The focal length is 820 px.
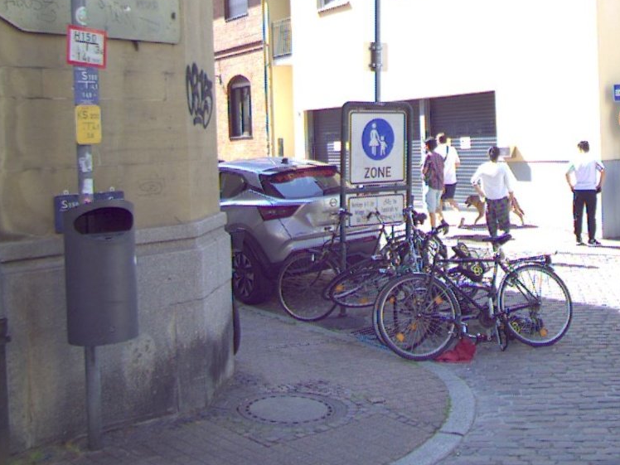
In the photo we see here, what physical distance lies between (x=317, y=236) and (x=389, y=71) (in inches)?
394

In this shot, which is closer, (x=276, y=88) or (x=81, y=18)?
(x=81, y=18)

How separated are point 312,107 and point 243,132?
3.76m

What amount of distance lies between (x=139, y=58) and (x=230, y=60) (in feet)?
69.3

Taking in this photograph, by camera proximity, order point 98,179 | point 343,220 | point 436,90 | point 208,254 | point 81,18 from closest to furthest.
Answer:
point 81,18 < point 98,179 < point 208,254 < point 343,220 < point 436,90

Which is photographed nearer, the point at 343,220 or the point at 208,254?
the point at 208,254

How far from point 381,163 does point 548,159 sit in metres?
7.00

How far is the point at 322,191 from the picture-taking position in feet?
31.3

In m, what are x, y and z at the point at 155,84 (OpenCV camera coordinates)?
(-0.94, -0.88, 5.08)

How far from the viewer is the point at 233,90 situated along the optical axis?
1041 inches

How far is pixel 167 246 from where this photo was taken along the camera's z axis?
5092 mm

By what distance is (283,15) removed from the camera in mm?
23521

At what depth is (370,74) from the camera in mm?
19067

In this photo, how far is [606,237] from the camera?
13.0 meters

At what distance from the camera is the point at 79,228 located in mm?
4277

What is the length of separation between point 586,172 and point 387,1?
7.24 metres

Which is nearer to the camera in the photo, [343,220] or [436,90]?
[343,220]

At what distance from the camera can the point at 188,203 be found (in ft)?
17.5

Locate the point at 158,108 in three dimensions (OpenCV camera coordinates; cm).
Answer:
(-92, -74, 507)

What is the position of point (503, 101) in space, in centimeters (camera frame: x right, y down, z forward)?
(377, -244, 1542)

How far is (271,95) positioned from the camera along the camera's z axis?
930 inches

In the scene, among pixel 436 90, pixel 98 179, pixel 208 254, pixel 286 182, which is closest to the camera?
pixel 98 179

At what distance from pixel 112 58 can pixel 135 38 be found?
0.59 feet
